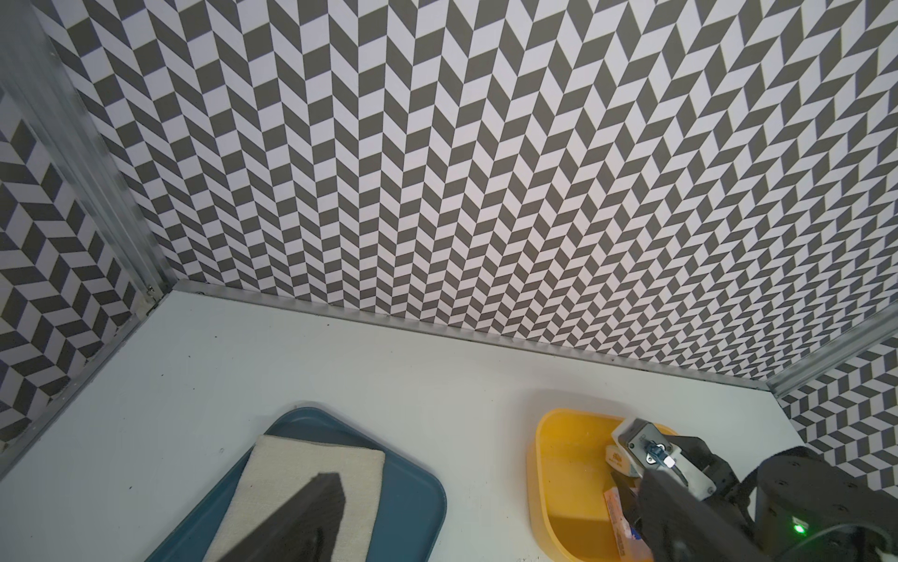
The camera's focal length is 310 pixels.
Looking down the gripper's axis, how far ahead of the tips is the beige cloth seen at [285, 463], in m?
Around 0.165m forward.

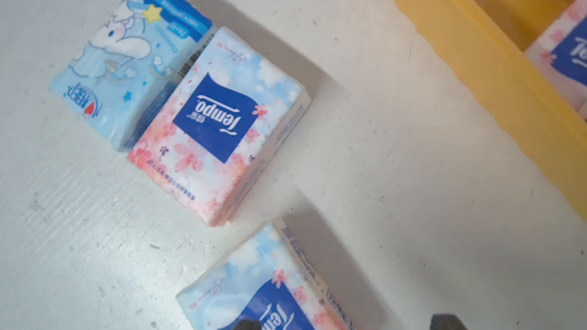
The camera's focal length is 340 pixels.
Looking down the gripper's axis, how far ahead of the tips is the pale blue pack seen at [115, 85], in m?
Around 0.096m forward.

